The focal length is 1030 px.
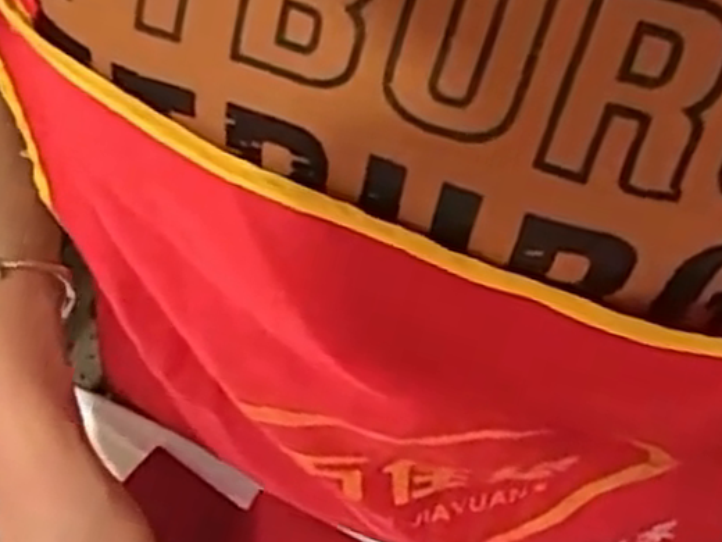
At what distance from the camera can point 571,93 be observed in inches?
6.66

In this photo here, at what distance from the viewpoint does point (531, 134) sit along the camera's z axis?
17.3 centimetres

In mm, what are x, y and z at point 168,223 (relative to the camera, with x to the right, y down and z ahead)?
(-44, -10, 229)

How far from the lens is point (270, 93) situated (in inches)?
7.31

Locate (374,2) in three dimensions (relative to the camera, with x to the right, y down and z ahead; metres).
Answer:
(0.001, -0.043, 0.174)

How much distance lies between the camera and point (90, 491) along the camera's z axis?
322mm

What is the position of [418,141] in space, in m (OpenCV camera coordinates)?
(0.009, -0.021, 0.180)

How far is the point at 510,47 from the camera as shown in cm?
17.2

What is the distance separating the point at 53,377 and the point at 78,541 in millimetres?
56

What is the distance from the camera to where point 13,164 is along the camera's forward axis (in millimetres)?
345

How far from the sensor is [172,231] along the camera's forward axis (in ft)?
0.76

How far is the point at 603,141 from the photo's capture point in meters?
0.17

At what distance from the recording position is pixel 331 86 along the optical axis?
0.592 feet
